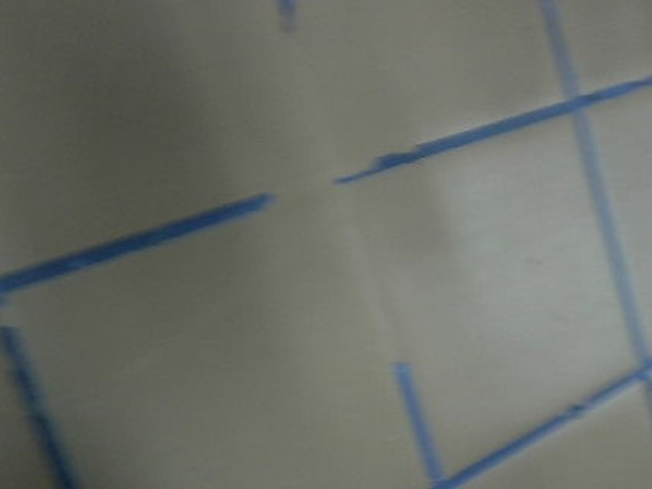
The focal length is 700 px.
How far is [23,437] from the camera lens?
16.13 inches

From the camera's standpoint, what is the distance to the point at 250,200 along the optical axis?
0.462 meters

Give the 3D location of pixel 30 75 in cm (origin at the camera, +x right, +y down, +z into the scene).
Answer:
(-18.0, -10.3, 42.1)

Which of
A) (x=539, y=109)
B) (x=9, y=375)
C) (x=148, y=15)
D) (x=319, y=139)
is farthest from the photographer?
(x=539, y=109)

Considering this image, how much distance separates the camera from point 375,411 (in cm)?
49.2

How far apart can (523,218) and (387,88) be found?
137mm

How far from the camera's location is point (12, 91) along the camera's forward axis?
1.371 feet

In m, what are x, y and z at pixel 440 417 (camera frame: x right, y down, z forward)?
(0.083, 0.125, 0.502)

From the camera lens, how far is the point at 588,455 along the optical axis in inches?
21.00

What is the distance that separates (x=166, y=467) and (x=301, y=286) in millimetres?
150

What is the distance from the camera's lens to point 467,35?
1.651 ft

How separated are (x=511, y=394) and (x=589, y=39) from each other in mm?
266

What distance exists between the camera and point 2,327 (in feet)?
1.339

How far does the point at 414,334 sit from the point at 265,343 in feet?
0.354

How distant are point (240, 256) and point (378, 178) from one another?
111 mm

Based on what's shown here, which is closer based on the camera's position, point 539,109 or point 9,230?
point 9,230

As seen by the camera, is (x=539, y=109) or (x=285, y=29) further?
(x=539, y=109)

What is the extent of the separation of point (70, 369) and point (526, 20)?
39.4 centimetres

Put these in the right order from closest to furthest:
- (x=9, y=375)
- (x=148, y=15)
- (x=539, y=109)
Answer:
(x=9, y=375) < (x=148, y=15) < (x=539, y=109)

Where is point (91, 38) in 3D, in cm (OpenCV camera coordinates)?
(-14.5, -12.8, 43.2)

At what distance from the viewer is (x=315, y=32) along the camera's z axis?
47.9 cm

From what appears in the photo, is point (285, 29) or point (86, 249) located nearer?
point (86, 249)

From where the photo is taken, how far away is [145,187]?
437mm
